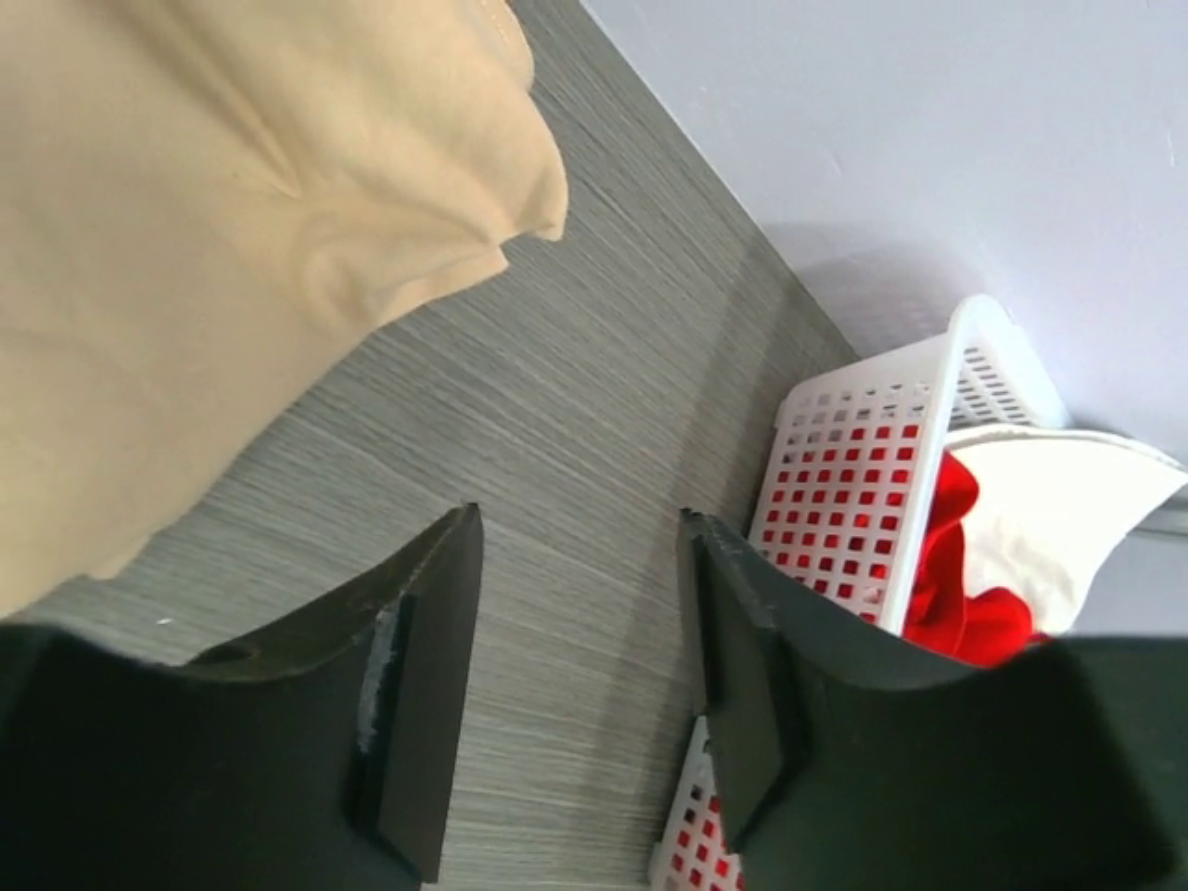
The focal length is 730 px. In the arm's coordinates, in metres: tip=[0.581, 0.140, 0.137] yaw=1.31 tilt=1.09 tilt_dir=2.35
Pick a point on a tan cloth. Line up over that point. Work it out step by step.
Tan cloth: pixel (245, 180)
Where the gripper would land: (338, 497)
Offset right in the picture ≈ -0.032 m
Offset up in the picture ≈ 0.091 m
Picture right, in the arm's axes = (cos(yaw), sin(yaw)) = (cos(1.31), sin(1.31)) = (0.258, 0.966)
Picture up, in the arm's axes = (-sin(yaw), cos(yaw)) = (-0.966, 0.258)
Move = offset right * picture right + offset up * picture up = -0.032 * (0.258, 0.966) + 0.091 * (-0.966, 0.258) = (-0.096, -0.007) m
Goal = tip + move = (0.581, 0.140) + (-0.096, -0.007) = (0.485, 0.133) m
Distance to move = sqrt((-0.096)^2 + (-0.007)^2) = 0.096 m
Already lined up (within 0.02 m)? 0.096 >= 0.02, so no
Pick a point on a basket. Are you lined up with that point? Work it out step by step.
Basket: pixel (847, 490)
Where the gripper would land: (338, 497)
Offset right in the picture ≈ 0.208 m
Offset up in the picture ≈ -0.003 m
Picture right, in the arm's axes = (cos(yaw), sin(yaw)) = (cos(1.31), sin(1.31)) = (0.258, 0.966)
Picture up, in the arm's axes = (-sin(yaw), cos(yaw)) = (-0.966, 0.258)
Move = offset right * picture right + offset up * picture up = 0.208 * (0.258, 0.966) + (-0.003) * (-0.966, 0.258) = (0.057, 0.200) m
Goal = tip + move = (0.581, 0.140) + (0.057, 0.200) = (0.638, 0.340) m
Distance to move = sqrt(0.057^2 + 0.200^2) = 0.208 m
Lined up (within 0.02 m)? 0.208 >= 0.02, so no
